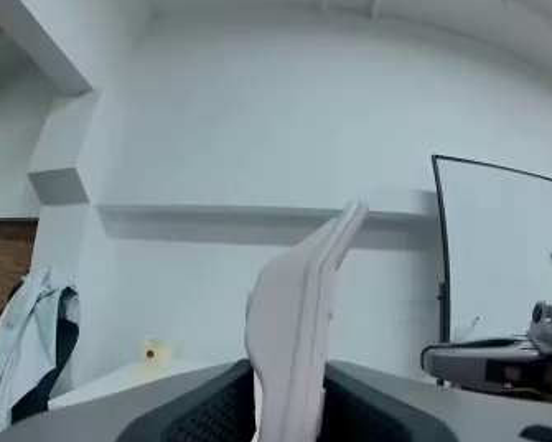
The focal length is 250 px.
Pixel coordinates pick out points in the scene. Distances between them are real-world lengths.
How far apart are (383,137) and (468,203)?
1.765ft

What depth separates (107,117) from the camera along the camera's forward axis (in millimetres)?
1228

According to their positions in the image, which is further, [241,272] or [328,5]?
[328,5]

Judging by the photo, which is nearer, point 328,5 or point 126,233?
point 126,233

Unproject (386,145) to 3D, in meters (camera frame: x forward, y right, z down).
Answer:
(1.202, 0.569, -0.392)

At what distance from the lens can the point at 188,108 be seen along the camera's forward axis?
130.4 centimetres

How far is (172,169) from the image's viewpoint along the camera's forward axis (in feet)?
3.927

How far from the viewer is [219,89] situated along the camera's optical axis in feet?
4.372

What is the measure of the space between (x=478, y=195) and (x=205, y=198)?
126.4 cm

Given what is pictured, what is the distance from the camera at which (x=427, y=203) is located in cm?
110.6

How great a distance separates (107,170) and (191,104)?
597mm

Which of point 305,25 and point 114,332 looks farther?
point 305,25

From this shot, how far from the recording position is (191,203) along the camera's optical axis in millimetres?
1140

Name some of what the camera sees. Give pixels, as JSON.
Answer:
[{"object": "calculator", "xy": [294, 375]}]

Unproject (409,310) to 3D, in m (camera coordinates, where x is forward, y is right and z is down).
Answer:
(1.105, 0.667, 0.444)

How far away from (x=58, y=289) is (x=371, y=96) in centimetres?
175.9

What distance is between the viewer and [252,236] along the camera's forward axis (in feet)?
4.103

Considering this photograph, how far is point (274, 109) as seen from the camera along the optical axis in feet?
4.194
